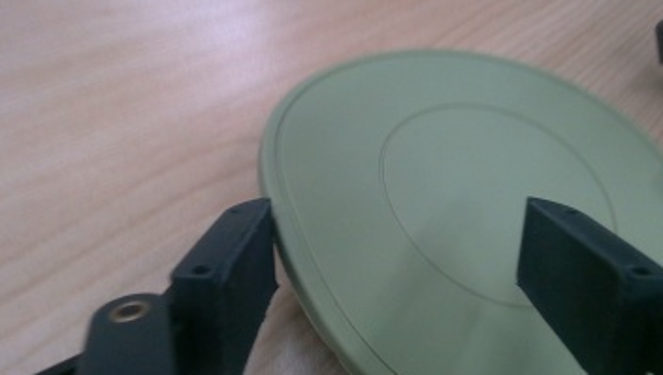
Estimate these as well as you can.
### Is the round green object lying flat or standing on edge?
It is lying flat on the wooden surface.

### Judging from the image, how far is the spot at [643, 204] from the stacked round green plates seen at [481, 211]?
The direct distance between the spot at [643, 204] and the stacked round green plates seen at [481, 211] works out to 66 mm.

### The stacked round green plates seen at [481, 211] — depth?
Seen from the camera, the stacked round green plates seen at [481, 211] lies at a depth of 122 mm.

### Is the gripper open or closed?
It is open

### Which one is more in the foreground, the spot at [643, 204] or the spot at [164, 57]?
Out of the spot at [643, 204] and the spot at [164, 57], closest to the camera is the spot at [643, 204].

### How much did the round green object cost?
I can't tell its price from the photo.

